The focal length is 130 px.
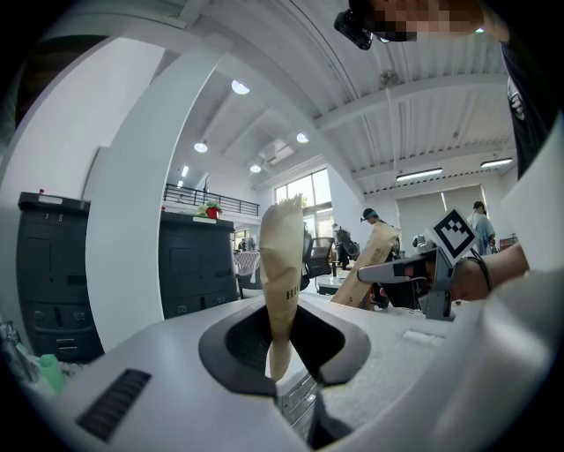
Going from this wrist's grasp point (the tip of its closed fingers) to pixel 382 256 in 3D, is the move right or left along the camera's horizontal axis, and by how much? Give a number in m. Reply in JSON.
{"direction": "right", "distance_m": 0.172}

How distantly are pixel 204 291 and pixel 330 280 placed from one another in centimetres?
122.2

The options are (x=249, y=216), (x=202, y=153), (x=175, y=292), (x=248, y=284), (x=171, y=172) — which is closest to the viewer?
(x=175, y=292)

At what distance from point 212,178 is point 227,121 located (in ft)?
9.329

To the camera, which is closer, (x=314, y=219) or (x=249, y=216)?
(x=314, y=219)

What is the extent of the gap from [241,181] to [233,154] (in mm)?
1639

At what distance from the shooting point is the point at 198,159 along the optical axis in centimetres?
506.7

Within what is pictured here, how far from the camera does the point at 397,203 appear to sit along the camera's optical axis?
3840mm

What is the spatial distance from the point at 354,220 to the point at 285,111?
14.888 feet

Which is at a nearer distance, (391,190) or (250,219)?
(391,190)

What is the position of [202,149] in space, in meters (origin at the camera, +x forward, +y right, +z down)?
(4.575, -3.271, -3.201)

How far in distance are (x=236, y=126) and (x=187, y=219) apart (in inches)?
218.11

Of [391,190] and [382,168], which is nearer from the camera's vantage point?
[382,168]

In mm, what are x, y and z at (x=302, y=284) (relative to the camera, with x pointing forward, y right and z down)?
(1526, 263, 707)

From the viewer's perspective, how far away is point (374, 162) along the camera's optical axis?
2.623 meters

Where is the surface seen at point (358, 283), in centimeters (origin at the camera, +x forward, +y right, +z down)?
(20.6, 13.7, 10.2)

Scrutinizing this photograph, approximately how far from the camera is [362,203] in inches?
179.10

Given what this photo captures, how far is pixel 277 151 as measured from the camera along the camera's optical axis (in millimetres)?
5399

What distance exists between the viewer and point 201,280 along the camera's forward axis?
624 mm

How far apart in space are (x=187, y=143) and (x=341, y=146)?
19.977 ft

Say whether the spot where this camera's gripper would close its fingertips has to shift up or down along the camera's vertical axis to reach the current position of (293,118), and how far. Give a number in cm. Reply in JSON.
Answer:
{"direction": "up", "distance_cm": 141.1}

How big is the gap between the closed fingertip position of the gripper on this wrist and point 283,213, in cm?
7.0

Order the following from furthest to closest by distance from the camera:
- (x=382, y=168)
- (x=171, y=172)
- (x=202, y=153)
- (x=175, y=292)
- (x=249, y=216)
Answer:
(x=249, y=216), (x=202, y=153), (x=171, y=172), (x=382, y=168), (x=175, y=292)

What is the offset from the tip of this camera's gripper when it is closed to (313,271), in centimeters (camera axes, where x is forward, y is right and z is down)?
(177.1, 46.9, 61.2)

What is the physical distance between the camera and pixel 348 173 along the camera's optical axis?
2.782 metres

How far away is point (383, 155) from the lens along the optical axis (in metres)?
2.307

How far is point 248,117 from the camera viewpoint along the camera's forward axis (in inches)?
155.25
